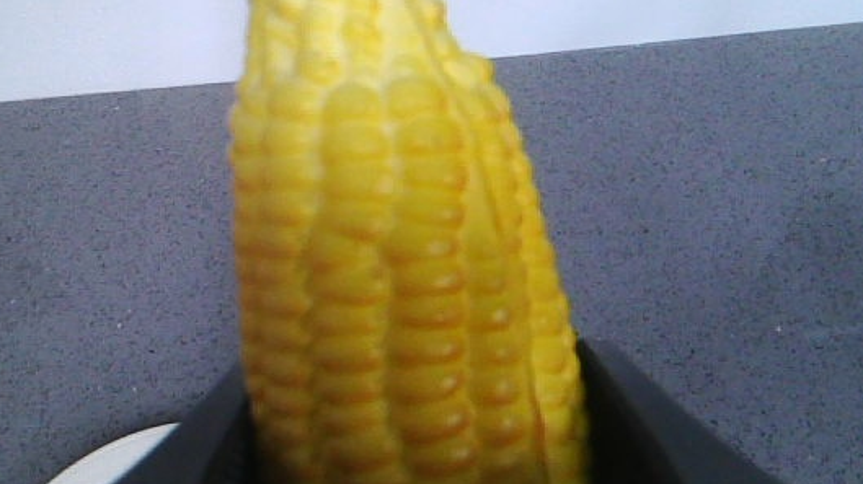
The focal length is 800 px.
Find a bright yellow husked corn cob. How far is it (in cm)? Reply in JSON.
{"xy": [413, 377], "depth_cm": 9.0}
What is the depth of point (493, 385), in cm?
9.2
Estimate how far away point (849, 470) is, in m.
0.441
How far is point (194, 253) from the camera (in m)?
0.527
